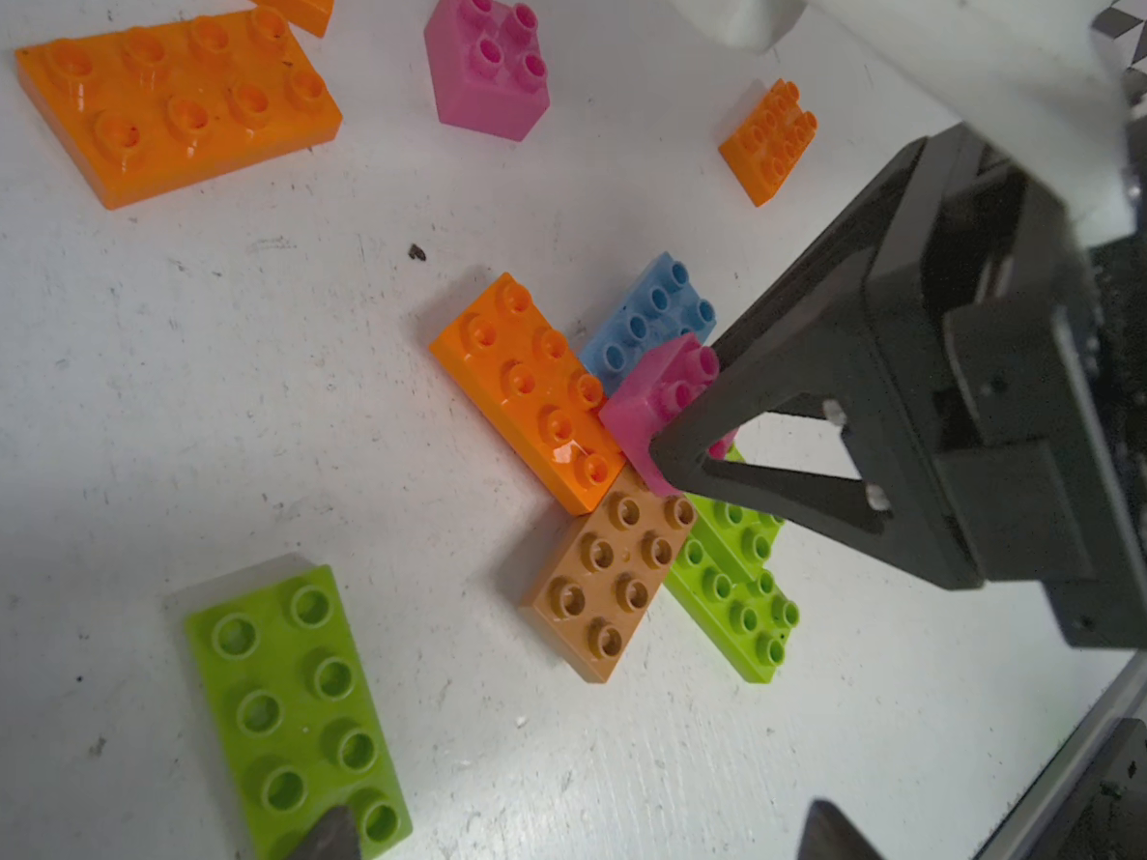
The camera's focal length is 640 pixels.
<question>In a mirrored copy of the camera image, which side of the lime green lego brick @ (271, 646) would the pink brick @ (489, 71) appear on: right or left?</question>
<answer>left</answer>
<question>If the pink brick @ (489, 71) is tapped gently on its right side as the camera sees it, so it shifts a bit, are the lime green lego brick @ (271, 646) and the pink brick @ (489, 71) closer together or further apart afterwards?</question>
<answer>closer together</answer>
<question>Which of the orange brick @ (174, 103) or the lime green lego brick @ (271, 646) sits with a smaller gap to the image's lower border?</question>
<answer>the lime green lego brick</answer>
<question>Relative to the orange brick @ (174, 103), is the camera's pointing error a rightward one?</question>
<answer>yes</answer>
